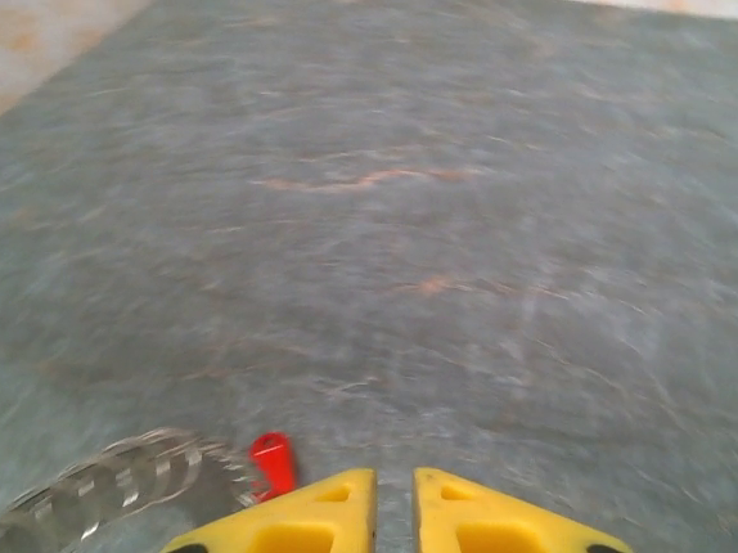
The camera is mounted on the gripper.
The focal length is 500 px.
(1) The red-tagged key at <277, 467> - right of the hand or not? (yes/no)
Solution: no
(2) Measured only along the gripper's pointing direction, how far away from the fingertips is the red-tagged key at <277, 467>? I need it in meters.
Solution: The approach-axis offset between the TCP and the red-tagged key at <277, 467> is 0.136m.
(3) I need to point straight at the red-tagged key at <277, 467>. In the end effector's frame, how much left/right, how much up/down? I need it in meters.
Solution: To line the gripper up with the red-tagged key at <277, 467> in its own frame, it should move 0.064m left and 0.127m down.
